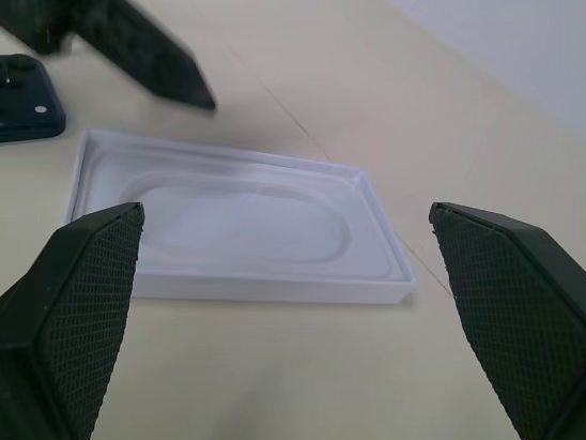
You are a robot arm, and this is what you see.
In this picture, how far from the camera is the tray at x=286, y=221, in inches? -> 9.5 inches
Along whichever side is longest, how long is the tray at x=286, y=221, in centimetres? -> 18.0 centimetres
